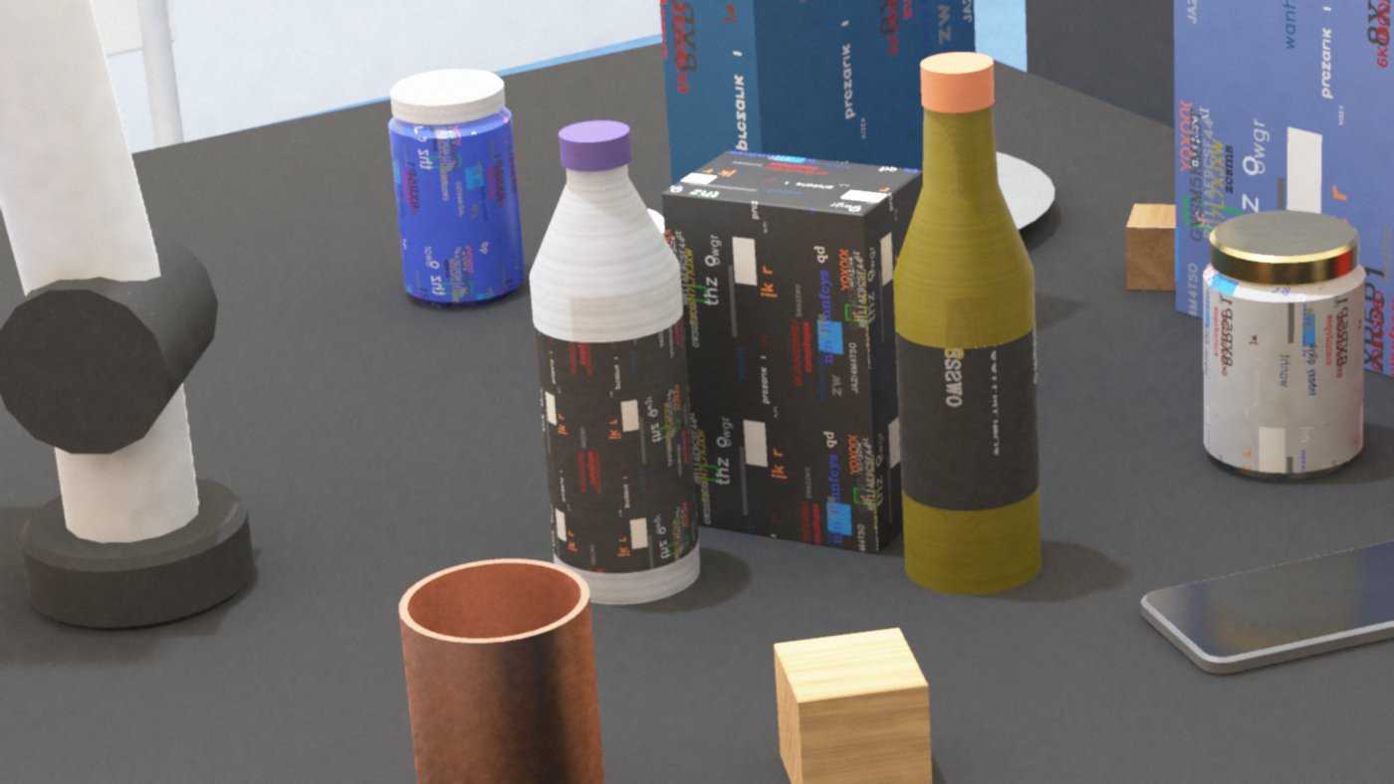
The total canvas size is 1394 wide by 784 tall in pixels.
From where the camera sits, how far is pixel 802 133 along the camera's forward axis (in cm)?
154.3

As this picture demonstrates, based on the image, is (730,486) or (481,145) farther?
(481,145)

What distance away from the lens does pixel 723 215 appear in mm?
1403

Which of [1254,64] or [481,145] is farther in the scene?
[481,145]

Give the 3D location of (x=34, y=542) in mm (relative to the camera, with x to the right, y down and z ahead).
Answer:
(-293, 67, 1414)

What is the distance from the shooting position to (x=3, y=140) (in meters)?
1.34

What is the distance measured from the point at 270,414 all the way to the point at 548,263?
0.32 meters

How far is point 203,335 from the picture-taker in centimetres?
141.9

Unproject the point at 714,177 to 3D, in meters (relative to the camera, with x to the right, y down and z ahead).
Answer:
(0.008, -0.096, 1.428)

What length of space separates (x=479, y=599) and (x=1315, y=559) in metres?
0.39

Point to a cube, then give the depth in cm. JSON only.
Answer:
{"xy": [852, 710], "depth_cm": 120.2}

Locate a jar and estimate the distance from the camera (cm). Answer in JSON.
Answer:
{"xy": [456, 188], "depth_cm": 172.8}

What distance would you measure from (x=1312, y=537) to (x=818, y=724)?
32.0 cm

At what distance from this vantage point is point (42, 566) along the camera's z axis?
1.40 m

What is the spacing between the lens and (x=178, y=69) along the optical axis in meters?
4.71

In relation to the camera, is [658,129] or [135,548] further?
[658,129]

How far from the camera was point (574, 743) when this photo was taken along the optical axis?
1169mm

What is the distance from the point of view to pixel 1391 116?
153.7 centimetres

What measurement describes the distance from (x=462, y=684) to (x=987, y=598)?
314 mm
